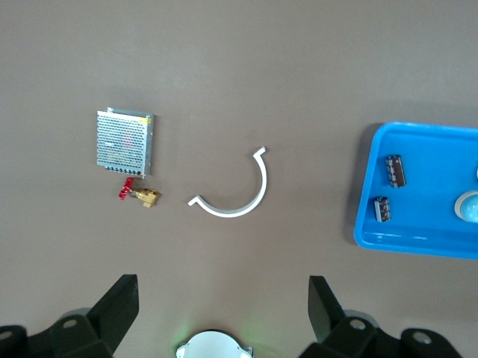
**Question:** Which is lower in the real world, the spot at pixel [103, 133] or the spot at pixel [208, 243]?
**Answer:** The spot at pixel [208, 243].

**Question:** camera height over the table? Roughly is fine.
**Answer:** 60 centimetres.

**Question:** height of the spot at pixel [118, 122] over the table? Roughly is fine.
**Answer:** 3 centimetres.

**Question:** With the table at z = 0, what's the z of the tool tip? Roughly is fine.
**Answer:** 45 centimetres.

